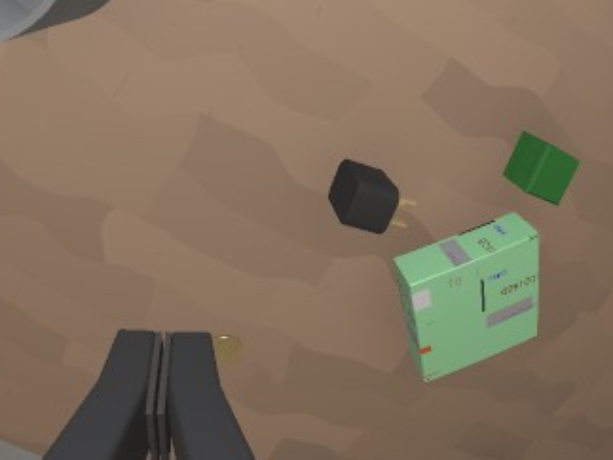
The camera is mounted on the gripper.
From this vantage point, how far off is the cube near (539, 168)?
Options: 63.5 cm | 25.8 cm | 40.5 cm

25.8 cm

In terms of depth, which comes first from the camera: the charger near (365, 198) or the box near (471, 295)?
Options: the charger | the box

the charger

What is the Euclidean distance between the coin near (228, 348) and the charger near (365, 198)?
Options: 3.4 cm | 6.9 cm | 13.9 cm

13.9 cm

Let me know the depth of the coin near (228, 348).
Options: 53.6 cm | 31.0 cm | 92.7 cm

31.0 cm

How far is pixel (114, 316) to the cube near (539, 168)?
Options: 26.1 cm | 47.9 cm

26.1 cm

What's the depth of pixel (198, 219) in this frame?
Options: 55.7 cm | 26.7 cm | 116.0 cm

26.7 cm

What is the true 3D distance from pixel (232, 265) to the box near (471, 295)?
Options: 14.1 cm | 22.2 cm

14.1 cm

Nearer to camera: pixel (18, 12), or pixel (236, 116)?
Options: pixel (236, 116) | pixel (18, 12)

pixel (18, 12)

